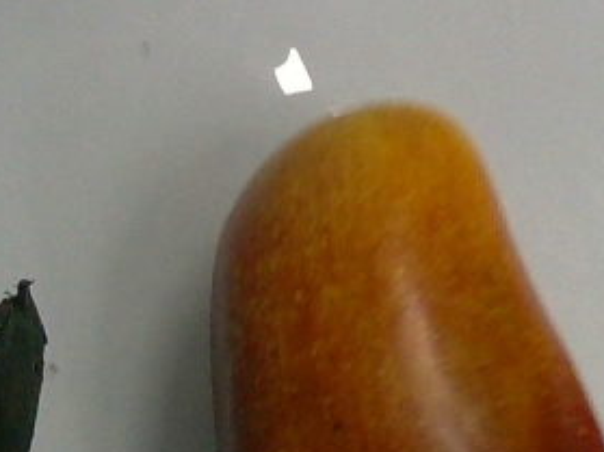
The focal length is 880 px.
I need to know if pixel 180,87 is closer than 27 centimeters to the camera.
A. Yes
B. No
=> A.
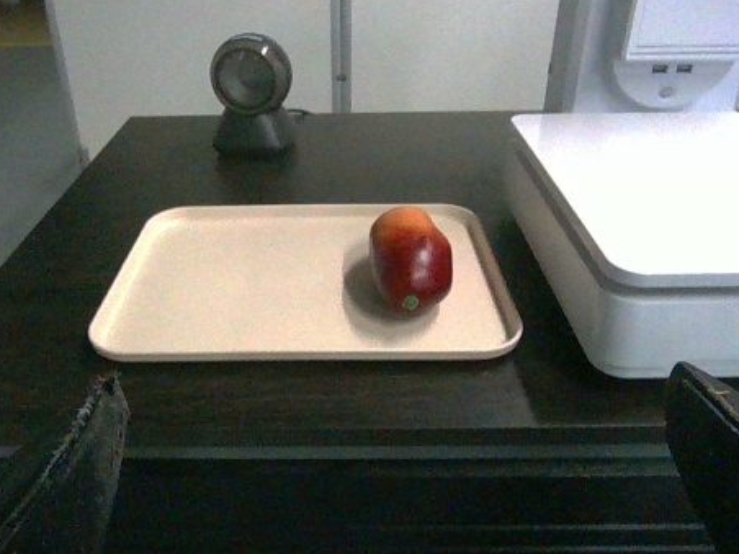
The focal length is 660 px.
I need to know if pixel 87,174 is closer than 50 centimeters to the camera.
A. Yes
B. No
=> B.
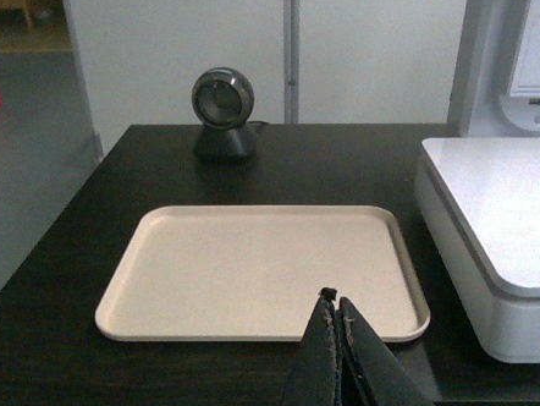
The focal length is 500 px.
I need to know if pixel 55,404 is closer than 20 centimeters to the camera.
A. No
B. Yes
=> A.
